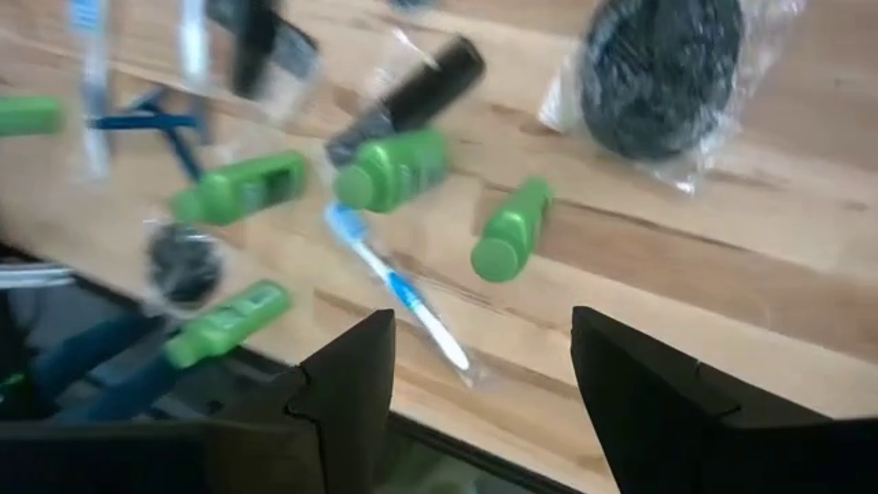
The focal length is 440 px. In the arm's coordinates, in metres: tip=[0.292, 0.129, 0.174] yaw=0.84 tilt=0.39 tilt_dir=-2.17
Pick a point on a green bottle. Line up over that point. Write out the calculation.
Green bottle: at (511, 232)
Where the gripper would land: (581, 163)
Error right in the picture ≈ -0.019 m
Error up in the picture ≈ -0.015 m
Picture right, in the arm's axes = (cos(yaw), sin(yaw)) = (cos(0.84), sin(0.84)) = (0.667, 0.745)
Picture up, in the arm's axes = (-sin(yaw), cos(yaw)) = (-0.745, 0.667)
Move = error right · picture right + error up · picture up = -0.019 · (0.667, 0.745) + (-0.015) · (-0.745, 0.667) = (-0.001, -0.024) m
New position = tip + move = (0.292, 0.129) + (-0.001, -0.024) = (0.291, 0.105) m
Distance to move = √((-0.001)² + (-0.024)²) = 0.024 m
Lined up before the move (within 0.02 m)? 0.024 ≥ 0.02, so no
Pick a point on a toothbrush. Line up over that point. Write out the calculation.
Toothbrush: at (399, 290)
Where the gripper would land: (581, 163)
Error right in the picture ≈ -0.118 m
Error up in the picture ≈ -0.102 m
Picture right, in the arm's axes = (cos(yaw), sin(yaw)) = (cos(0.84), sin(0.84)) = (0.667, 0.745)
Picture up, in the arm's axes = (-sin(yaw), cos(yaw)) = (-0.745, 0.667)
Move = error right · picture right + error up · picture up = -0.118 · (0.667, 0.745) + (-0.102) · (-0.745, 0.667) = (-0.003, -0.156) m
New position = tip + move = (0.292, 0.129) + (-0.003, -0.156) = (0.289, -0.027) m
Distance to move = √((-0.003)² + (-0.156)²) = 0.156 m
Lined up before the move (within 0.02 m)? 0.156 ≥ 0.02, so no
